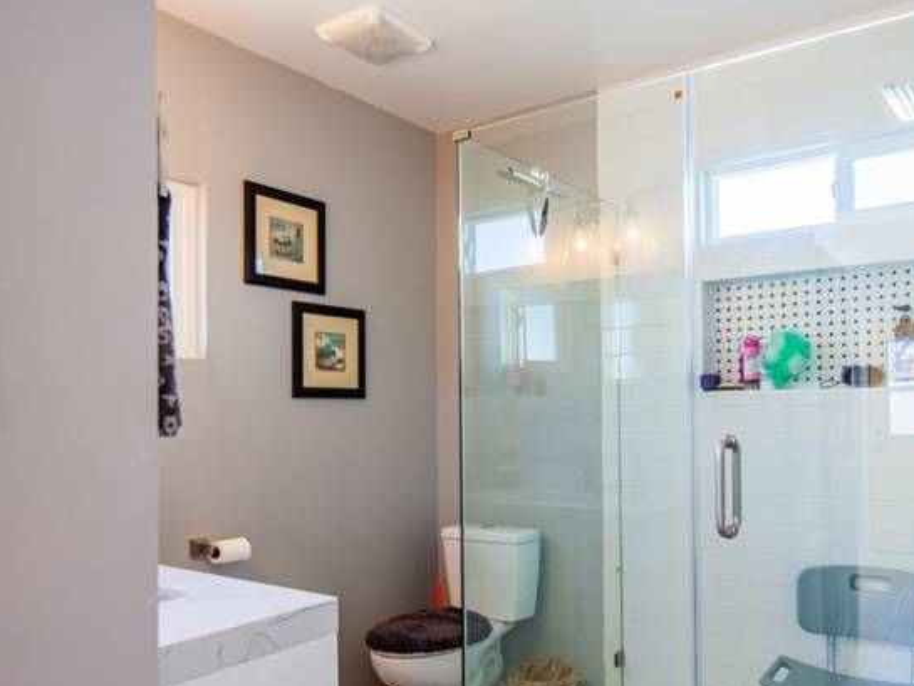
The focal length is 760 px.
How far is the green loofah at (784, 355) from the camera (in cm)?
236.1
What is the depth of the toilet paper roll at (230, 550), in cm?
234.5
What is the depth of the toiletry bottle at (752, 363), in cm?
243.2
